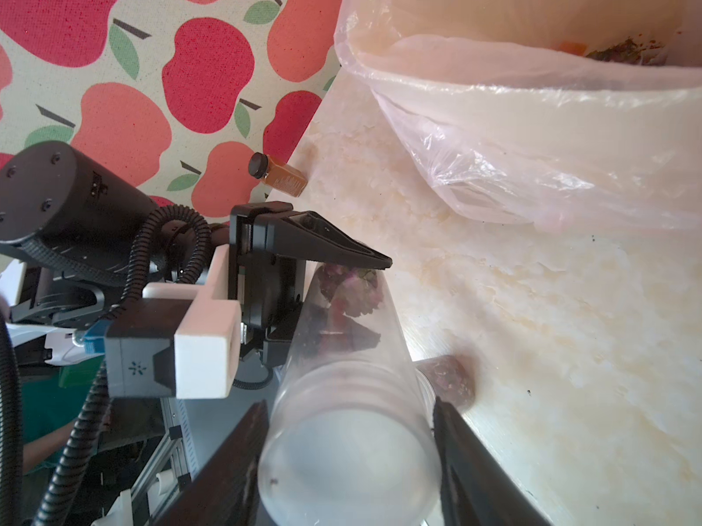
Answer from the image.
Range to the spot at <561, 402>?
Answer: 29.9cm
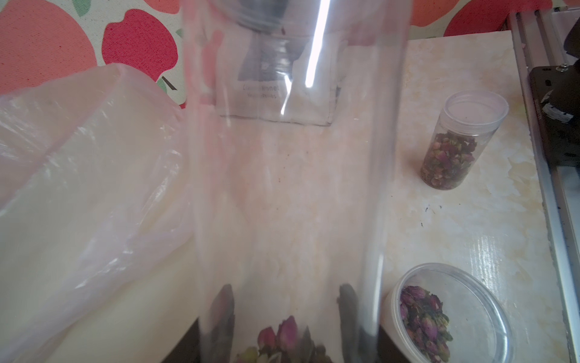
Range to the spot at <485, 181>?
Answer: 28.8cm
